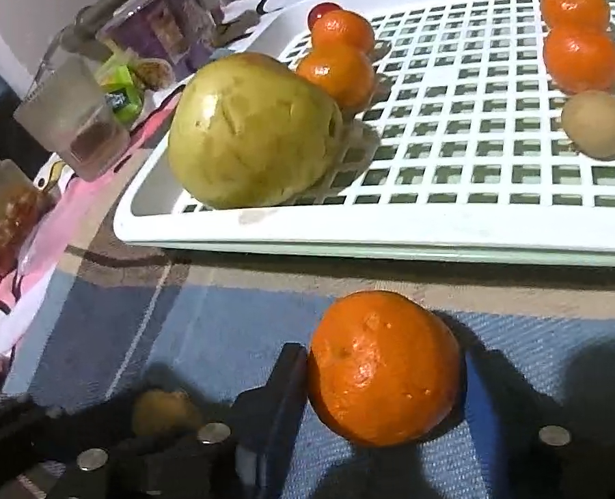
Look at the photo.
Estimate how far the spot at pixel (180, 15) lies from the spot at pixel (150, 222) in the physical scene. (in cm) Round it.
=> ~30 cm.
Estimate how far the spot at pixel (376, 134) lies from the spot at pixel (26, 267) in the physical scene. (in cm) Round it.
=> ~34 cm.
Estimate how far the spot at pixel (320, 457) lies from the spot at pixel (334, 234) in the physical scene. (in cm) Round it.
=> ~7 cm.
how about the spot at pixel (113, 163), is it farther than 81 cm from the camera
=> Nope.
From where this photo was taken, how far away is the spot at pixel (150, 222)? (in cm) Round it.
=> ~19 cm.
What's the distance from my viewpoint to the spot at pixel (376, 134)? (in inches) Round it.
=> ~8 in.
